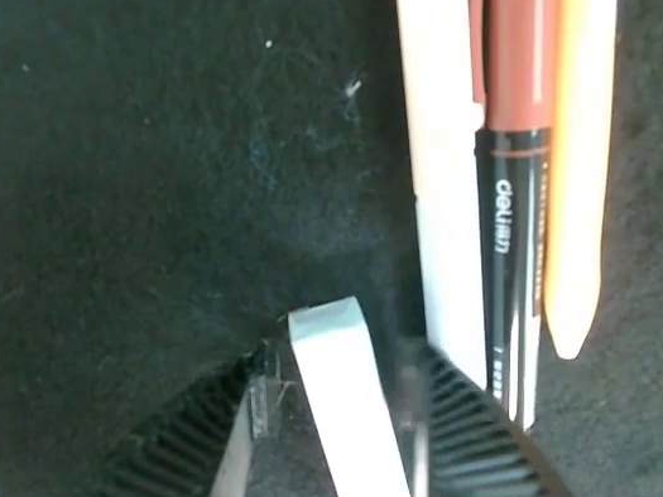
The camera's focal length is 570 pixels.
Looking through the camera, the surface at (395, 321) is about 14 cm away.
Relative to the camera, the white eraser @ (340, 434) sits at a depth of 14 cm.
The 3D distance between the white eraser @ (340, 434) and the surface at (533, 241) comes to 6 cm.
